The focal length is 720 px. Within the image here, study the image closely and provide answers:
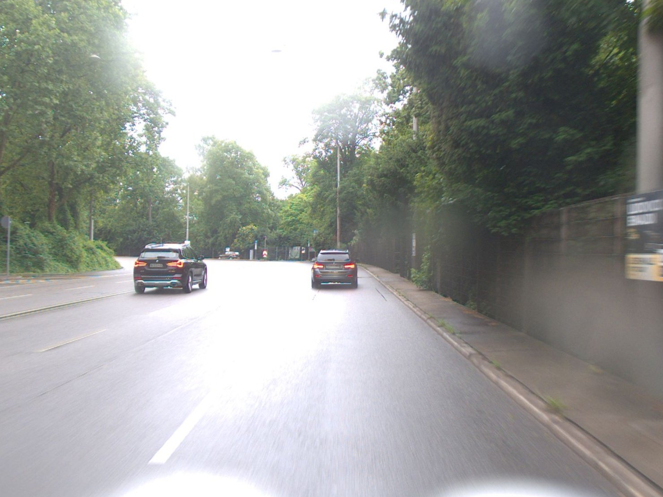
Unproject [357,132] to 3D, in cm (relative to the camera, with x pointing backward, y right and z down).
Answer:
(-7662, 274, -1173)

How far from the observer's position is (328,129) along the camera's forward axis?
74732 mm

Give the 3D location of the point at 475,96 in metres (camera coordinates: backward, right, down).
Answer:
(-10.78, 2.16, -2.17)

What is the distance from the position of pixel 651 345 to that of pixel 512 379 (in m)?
1.59

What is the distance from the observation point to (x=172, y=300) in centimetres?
2094

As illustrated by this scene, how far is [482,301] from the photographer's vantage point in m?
15.8

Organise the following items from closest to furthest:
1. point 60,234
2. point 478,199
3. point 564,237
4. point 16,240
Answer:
point 564,237, point 478,199, point 16,240, point 60,234

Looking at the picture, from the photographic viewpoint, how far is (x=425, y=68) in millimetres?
11780

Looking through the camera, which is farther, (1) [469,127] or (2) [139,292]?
(2) [139,292]

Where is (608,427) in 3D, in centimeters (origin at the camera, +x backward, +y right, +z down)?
(-571, 222, 137)

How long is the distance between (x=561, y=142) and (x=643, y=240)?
159 inches

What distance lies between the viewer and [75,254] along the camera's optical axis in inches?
2068

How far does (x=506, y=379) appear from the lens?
810 centimetres

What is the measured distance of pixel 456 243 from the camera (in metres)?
17.7

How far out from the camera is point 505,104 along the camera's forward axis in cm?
1082

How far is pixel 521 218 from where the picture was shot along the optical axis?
38.3 feet

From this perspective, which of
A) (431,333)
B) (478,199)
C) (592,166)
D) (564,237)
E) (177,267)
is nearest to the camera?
(564,237)

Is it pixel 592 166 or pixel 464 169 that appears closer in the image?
pixel 592 166

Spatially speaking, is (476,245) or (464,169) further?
(476,245)

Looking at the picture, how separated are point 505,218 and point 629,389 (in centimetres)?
515

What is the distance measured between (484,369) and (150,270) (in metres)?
16.6

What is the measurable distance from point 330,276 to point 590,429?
69.9 ft

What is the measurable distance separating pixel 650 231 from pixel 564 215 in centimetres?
282
